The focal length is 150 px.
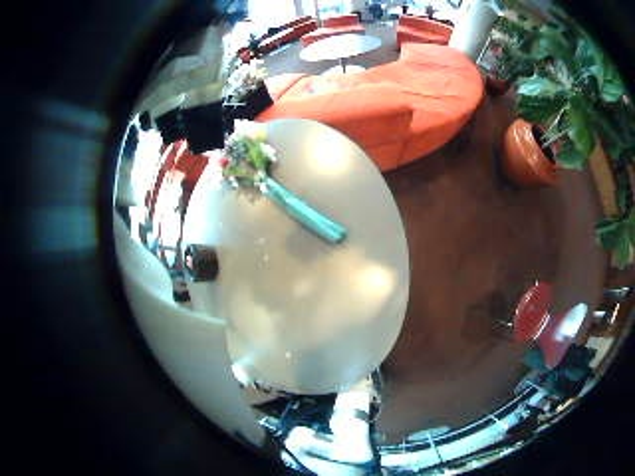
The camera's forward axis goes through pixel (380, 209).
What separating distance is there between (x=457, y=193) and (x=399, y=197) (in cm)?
50.2

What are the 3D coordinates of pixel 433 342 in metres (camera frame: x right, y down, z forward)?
(0.424, 1.067, 0.898)

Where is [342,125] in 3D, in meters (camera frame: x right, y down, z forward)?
(-0.168, -0.365, 0.586)

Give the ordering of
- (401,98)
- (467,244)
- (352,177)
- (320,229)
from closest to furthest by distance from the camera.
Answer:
(320,229) < (352,177) < (401,98) < (467,244)

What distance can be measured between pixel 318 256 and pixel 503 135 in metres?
2.179

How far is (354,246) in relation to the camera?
0.311 m

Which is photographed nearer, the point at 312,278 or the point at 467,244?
the point at 312,278

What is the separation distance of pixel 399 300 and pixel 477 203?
1.210 m

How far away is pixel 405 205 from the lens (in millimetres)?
1142

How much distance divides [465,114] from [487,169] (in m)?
0.614

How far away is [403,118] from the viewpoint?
638mm

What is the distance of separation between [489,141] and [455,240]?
118.7 centimetres

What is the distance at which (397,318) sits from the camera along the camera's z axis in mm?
275

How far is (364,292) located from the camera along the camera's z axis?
28.8 cm

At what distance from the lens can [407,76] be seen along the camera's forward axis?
973 millimetres

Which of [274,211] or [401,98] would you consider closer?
[274,211]

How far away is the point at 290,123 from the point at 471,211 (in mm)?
1327

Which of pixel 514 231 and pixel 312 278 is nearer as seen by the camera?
pixel 312 278

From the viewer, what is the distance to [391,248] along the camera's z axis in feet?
1.026

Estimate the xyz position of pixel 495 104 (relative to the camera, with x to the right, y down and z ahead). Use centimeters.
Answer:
(167.3, -154.4, 152.0)

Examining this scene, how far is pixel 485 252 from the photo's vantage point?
1.067 m

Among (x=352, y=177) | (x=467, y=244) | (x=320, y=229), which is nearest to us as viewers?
(x=320, y=229)

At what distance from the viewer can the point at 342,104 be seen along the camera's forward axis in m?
0.568
